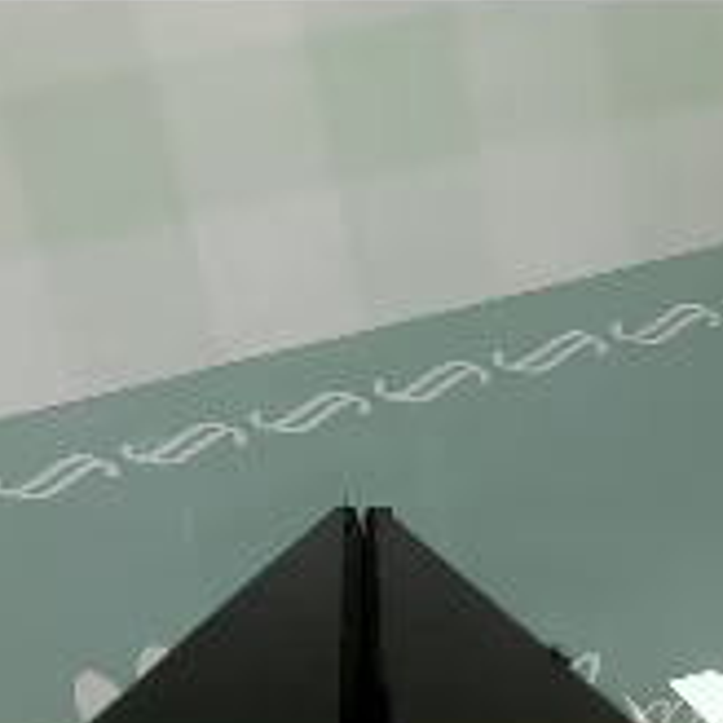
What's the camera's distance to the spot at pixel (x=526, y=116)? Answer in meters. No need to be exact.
approximately 0.29 m
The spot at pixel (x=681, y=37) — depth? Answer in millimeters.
approximately 292 mm
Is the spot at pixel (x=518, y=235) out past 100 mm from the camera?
yes
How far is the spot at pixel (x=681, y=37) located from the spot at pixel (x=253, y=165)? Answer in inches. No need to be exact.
approximately 5 in
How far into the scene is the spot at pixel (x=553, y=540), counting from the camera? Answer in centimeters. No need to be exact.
approximately 30 cm
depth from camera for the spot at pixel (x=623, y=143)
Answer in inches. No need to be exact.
approximately 12 in
